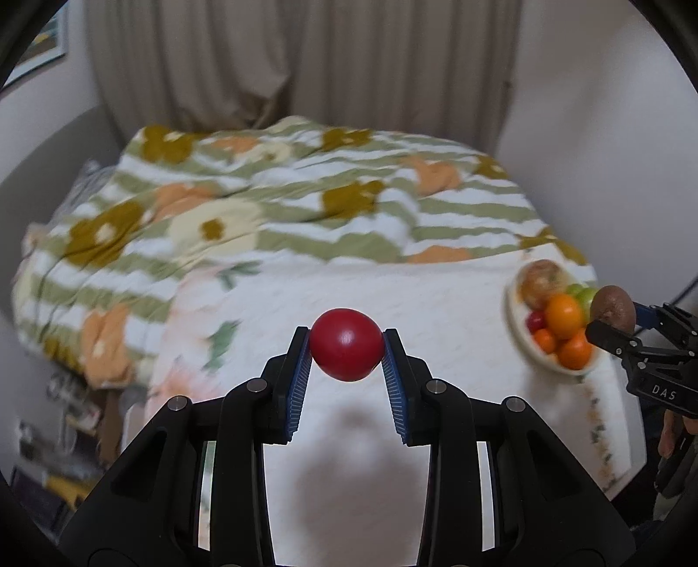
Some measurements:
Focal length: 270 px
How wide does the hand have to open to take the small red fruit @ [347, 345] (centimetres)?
3.1 centimetres.
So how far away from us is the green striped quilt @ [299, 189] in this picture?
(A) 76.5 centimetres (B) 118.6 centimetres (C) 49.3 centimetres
A
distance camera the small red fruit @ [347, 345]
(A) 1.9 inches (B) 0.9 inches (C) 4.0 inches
C
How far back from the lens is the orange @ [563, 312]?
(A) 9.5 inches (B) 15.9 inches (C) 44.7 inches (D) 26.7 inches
A
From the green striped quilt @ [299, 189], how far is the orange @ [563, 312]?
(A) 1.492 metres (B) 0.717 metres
B
